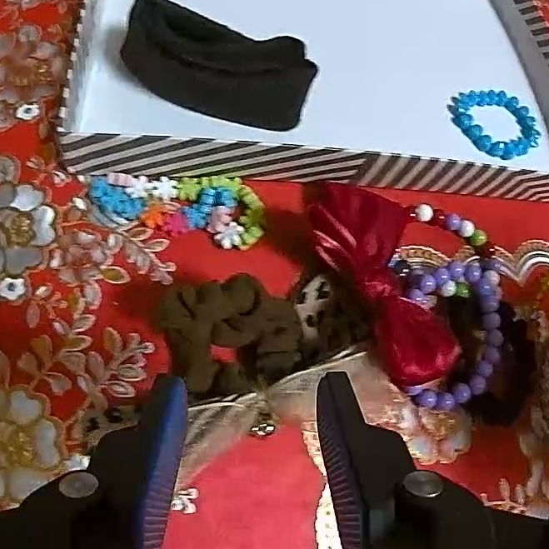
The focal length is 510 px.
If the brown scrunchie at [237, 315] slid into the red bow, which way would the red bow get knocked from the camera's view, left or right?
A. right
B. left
A

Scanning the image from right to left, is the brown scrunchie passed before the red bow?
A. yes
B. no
B

